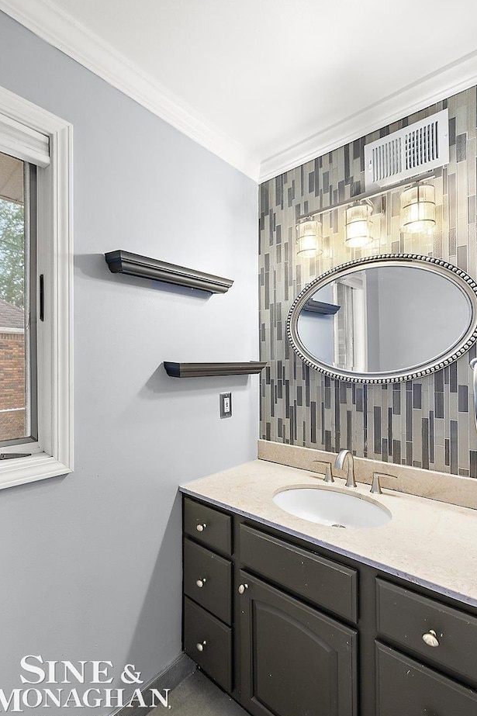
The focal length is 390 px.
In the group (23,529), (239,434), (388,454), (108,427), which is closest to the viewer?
(23,529)

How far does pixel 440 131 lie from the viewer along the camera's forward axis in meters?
1.55

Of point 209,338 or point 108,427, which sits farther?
point 209,338

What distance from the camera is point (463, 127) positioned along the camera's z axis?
152 cm

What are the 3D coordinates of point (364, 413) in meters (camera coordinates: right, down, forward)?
(0.57, 0.25, 1.77)

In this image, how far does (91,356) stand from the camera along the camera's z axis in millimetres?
1386

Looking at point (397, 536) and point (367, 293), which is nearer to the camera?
point (397, 536)

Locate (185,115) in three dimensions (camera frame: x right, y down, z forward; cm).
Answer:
(-23, -107, 172)

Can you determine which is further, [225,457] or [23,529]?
[225,457]

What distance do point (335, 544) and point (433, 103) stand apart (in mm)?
1716

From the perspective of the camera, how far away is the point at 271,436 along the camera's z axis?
212 centimetres

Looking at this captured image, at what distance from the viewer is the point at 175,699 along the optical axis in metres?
1.58

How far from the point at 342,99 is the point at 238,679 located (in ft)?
7.81

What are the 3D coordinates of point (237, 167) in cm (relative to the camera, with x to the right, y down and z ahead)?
(0, -100, 205)

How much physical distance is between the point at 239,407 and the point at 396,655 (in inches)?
47.7

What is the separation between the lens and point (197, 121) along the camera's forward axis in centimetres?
177

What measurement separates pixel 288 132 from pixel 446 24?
0.74 metres

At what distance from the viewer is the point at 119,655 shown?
1.45m

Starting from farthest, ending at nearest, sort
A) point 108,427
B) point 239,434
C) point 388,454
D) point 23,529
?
1. point 239,434
2. point 388,454
3. point 108,427
4. point 23,529

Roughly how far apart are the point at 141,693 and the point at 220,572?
22.4 inches

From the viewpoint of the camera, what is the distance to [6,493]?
116cm

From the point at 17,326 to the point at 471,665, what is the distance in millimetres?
1567

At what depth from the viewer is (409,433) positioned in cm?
164
